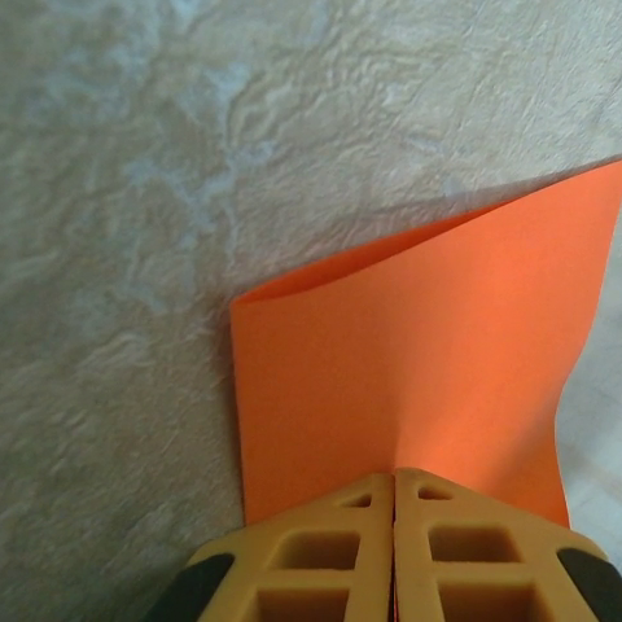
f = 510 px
In the gripper's frame, what is the left/right and up/down move toward the orange sheet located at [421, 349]? Reply in plain English. -> 0.5 cm to the right and 3.1 cm up to line up with the orange sheet.
